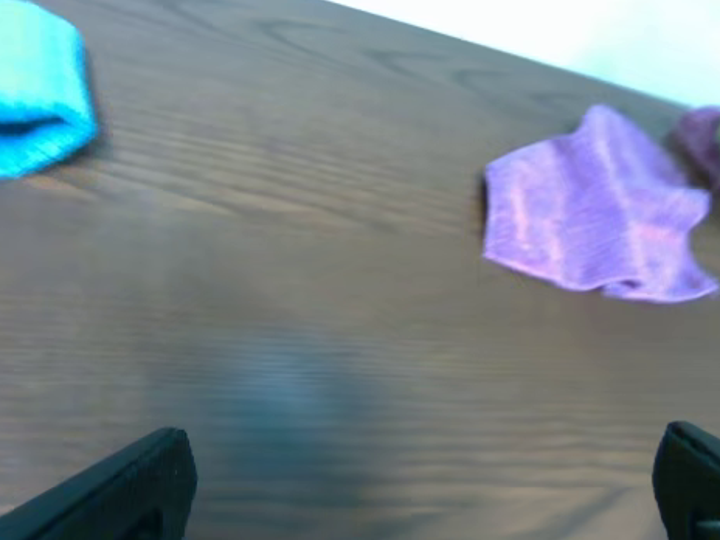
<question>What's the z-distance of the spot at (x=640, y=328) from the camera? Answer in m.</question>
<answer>0.353 m.</answer>
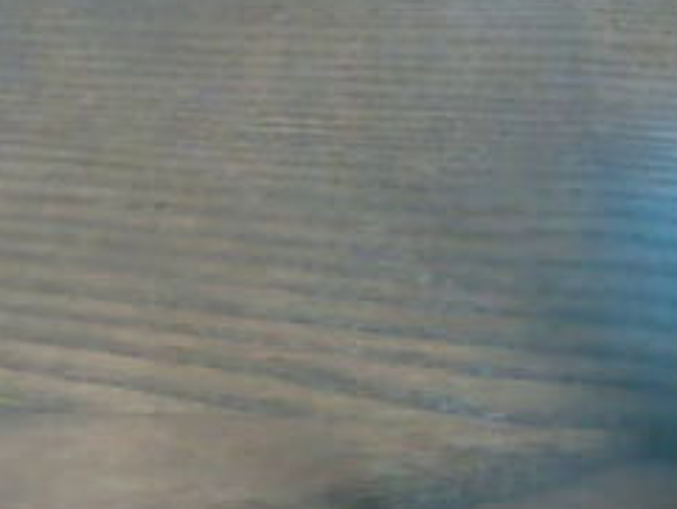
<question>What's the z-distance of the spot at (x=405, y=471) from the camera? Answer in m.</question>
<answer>0.191 m.</answer>
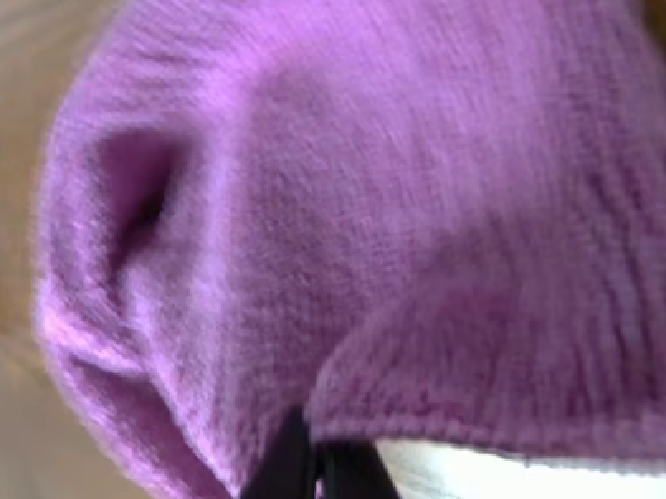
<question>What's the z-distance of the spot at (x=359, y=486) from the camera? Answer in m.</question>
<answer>0.064 m.</answer>
